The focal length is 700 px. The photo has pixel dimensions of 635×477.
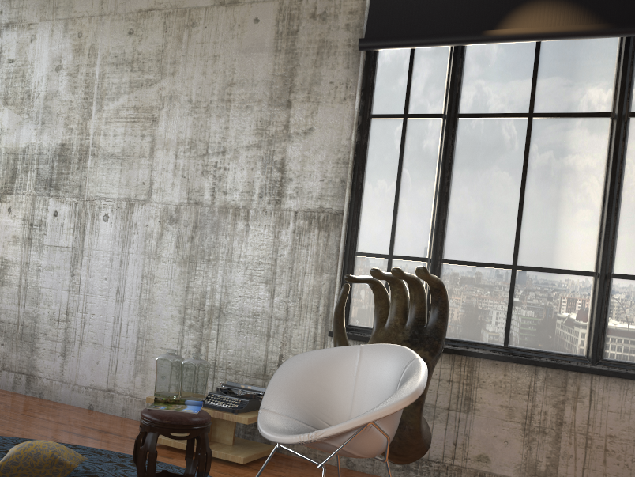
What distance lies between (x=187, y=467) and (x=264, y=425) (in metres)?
1.18

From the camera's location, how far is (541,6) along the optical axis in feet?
15.6

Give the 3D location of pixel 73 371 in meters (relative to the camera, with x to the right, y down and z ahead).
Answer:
(-2.19, 1.19, 6.19)

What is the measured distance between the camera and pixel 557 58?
189 inches

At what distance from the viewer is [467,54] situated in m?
5.07

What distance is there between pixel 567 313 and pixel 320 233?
6.05 ft

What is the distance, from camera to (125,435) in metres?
5.28

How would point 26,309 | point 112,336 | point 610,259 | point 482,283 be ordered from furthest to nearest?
point 26,309 > point 112,336 > point 482,283 > point 610,259

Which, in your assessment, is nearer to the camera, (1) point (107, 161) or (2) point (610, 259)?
(2) point (610, 259)

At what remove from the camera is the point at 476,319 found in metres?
4.84

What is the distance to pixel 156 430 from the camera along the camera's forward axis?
3938 millimetres

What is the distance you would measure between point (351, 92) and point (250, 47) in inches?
39.3

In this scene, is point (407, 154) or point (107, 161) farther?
point (107, 161)

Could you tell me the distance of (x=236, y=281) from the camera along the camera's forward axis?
5.56 metres

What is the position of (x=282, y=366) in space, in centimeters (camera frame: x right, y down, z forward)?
(-20, 73, 393)

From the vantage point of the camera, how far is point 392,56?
5311mm

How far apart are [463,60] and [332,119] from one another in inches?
40.4

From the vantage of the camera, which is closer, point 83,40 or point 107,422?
point 107,422

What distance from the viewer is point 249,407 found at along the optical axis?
492 centimetres

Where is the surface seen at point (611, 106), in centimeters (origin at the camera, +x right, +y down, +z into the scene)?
(191, -85, 462)

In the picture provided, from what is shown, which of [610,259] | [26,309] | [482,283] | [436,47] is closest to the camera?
[610,259]

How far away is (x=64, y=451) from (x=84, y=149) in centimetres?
315

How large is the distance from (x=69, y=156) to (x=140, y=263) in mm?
1306
